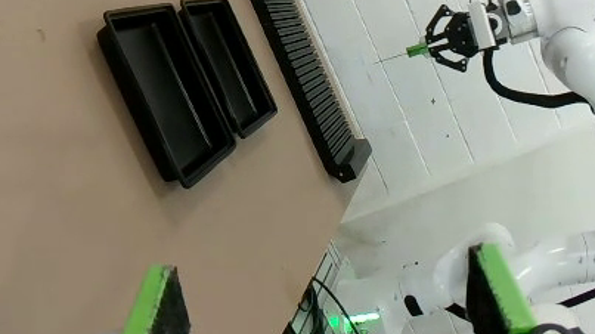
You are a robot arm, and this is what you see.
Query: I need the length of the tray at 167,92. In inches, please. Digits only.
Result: 7.4
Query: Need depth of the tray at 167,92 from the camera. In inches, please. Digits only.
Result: 22.6
